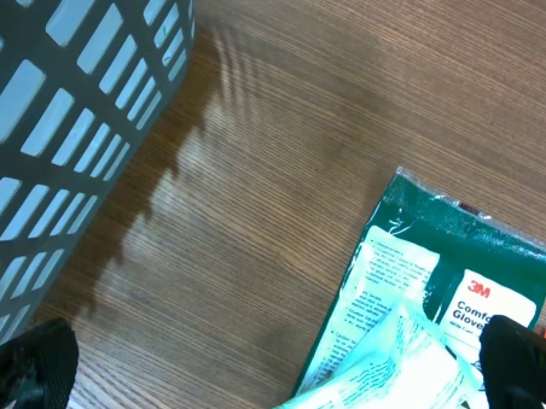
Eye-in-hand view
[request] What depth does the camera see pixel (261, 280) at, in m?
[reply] Approximately 0.277 m.
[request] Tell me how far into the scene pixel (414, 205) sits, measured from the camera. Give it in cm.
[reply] 27.8 cm from the camera.
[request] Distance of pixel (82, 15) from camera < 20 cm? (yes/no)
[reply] yes
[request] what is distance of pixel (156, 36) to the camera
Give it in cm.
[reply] It's roughly 18.7 cm from the lens.
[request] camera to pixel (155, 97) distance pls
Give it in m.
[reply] Roughly 0.232 m.
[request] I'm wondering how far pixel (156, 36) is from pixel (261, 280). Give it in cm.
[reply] It's about 16.8 cm.
